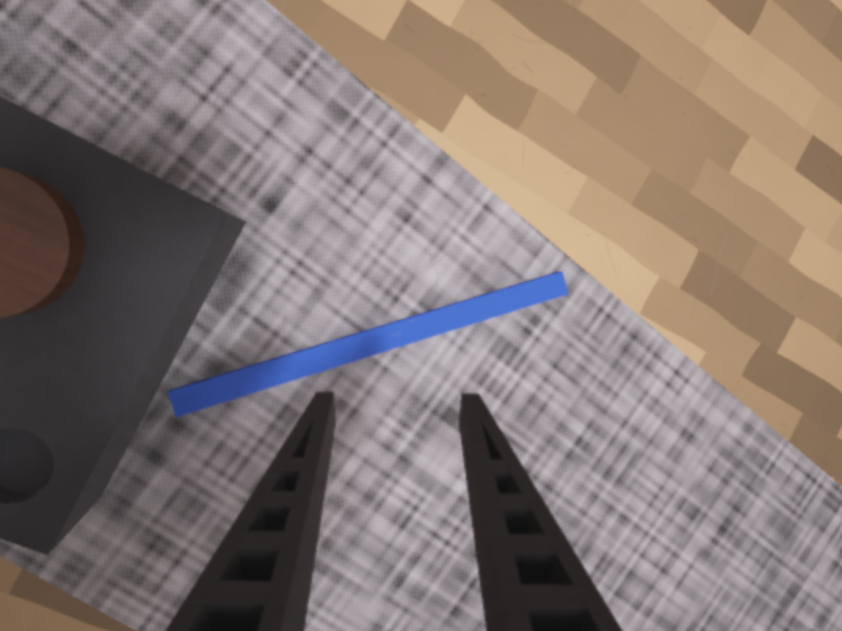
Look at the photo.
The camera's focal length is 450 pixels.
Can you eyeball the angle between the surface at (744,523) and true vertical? approximately 90 deg
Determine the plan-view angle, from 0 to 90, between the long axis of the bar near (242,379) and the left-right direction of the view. approximately 15 deg
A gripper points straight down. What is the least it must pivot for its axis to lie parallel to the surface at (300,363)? approximately 89 deg
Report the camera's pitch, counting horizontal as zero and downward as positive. approximately 75 deg
